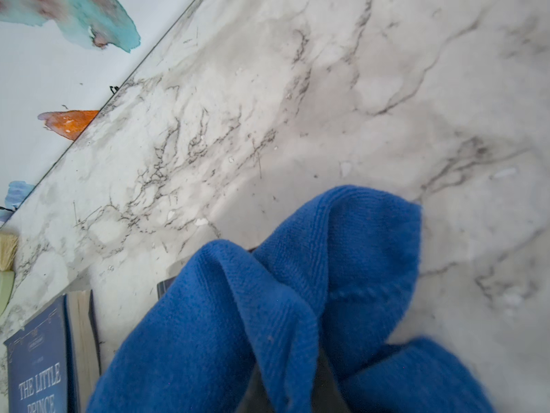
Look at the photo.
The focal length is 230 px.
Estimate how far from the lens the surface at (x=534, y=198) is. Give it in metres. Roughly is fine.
~0.08 metres.

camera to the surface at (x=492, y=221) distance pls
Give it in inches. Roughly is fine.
~3 inches.

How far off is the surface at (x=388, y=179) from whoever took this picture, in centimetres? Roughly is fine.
~10 centimetres.

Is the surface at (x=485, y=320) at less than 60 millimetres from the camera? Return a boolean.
False

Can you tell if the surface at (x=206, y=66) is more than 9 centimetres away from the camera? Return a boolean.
True

